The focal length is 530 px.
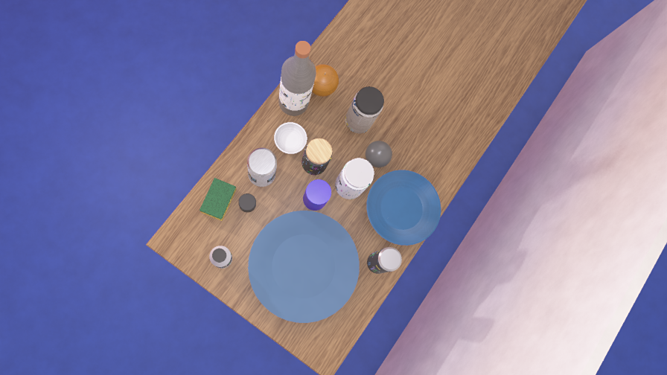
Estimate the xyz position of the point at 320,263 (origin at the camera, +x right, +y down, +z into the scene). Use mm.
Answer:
(-31, 182, 1274)

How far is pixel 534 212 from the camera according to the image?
4.888 ft

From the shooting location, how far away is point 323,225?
1.282 m

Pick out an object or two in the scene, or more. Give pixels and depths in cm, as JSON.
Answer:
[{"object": "bottle", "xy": [220, 257], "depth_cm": 115.2}, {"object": "cylinder", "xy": [247, 202], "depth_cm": 125.3}, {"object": "jar", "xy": [354, 178], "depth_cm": 118.1}, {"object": "can", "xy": [261, 167], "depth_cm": 118.2}]

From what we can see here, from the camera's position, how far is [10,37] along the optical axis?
6.202 ft

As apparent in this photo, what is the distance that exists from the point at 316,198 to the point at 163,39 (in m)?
1.109

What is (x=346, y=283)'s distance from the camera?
126.1 cm

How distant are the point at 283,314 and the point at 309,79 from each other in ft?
1.747

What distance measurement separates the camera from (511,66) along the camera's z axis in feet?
4.773

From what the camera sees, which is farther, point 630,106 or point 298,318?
point 630,106

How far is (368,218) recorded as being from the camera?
1.291 metres

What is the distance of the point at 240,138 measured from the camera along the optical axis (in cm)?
131.3

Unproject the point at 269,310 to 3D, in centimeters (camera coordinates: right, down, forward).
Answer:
(-14.5, 28.1, 121.8)

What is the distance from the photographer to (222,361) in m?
1.770

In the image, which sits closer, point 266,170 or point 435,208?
point 266,170

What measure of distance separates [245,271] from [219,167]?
25.8cm

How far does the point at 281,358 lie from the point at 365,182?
2.899ft

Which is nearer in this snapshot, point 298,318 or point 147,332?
point 298,318
